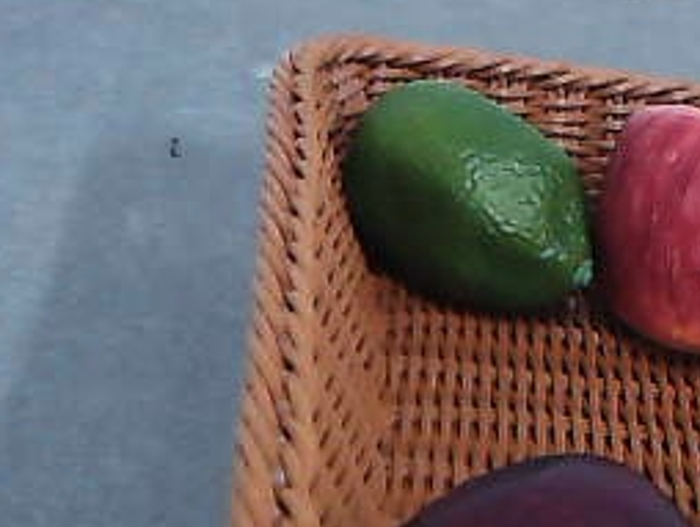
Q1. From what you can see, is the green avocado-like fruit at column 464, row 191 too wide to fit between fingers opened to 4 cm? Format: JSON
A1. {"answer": true}

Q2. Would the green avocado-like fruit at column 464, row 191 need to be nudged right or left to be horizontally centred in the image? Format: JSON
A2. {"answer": "left"}

